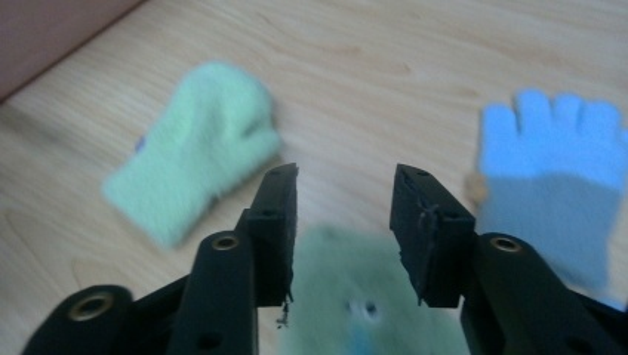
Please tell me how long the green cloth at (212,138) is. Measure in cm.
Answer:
Around 10.5 cm
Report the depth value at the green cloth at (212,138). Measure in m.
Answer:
Around 0.185 m
